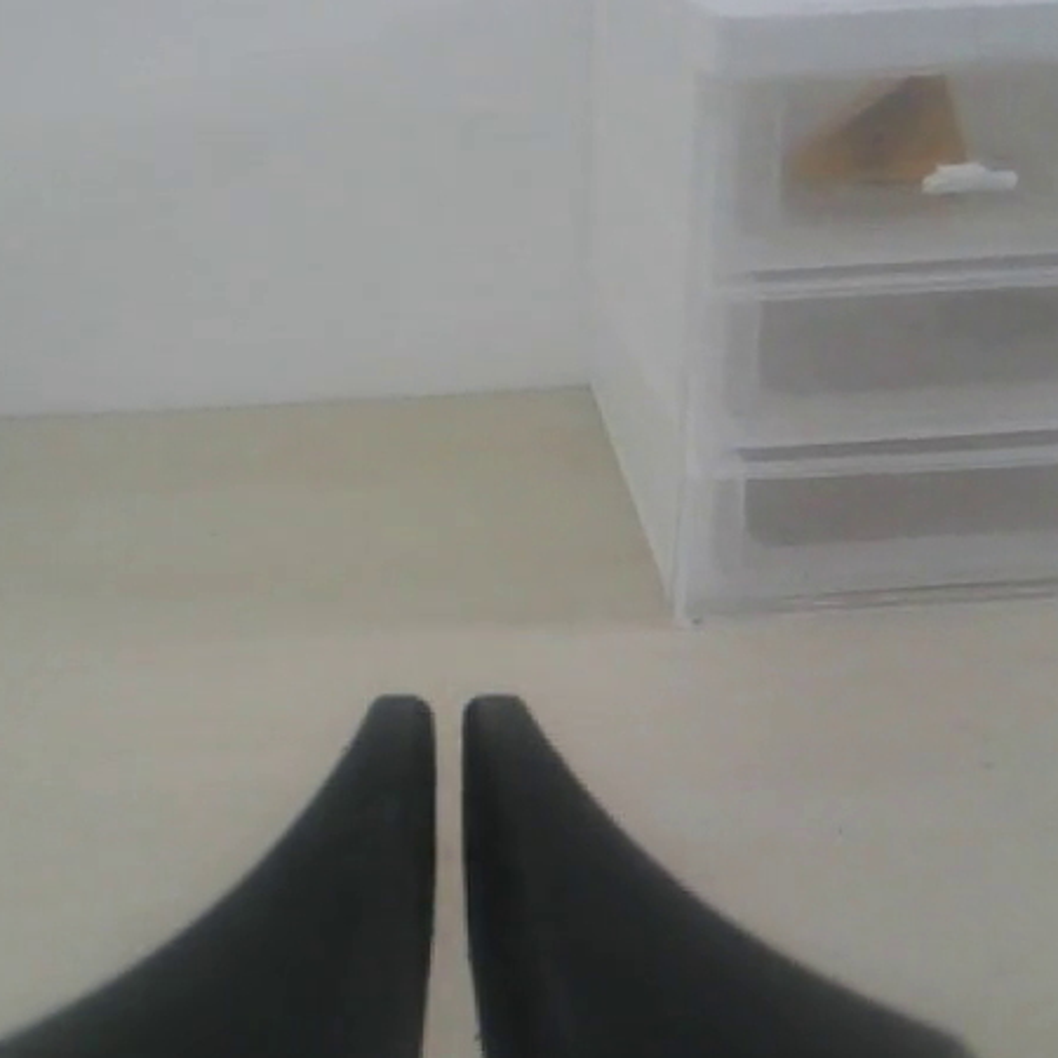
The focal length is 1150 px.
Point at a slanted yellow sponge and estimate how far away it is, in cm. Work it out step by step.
Pixel: (873, 130)
Endpoints: (860, 109), (900, 184)
Size in pixels = √((900 - 860)² + (184 - 109)²) = 85 px
Physical size ≈ 3.0 cm
Distance = focal length × physical size / size in pixels = 1150 × 3.0 / 85 = 40.6 cm
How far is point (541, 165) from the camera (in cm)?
61.4
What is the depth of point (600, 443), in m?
0.626
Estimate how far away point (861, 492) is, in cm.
46.4
